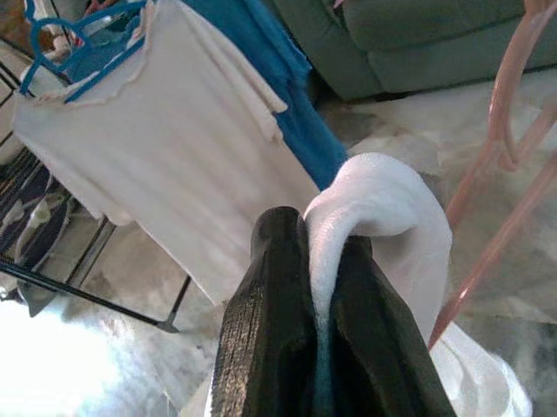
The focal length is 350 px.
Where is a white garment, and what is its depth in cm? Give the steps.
Position in the image: (172, 147)
Opposite edges: (106, 214), (254, 70)
Apparent size = √((254 - 106)² + (214 - 70)²) = 206 px
Real size ≈ 40.8 cm
Distance = focal length × real size / apparent size = 350 × 40.8 / 206 = 69.3 cm
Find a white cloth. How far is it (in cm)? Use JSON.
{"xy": [378, 199], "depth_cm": 7.8}
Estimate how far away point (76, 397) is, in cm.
114.1
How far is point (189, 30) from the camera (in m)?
0.577
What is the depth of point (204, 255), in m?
0.803
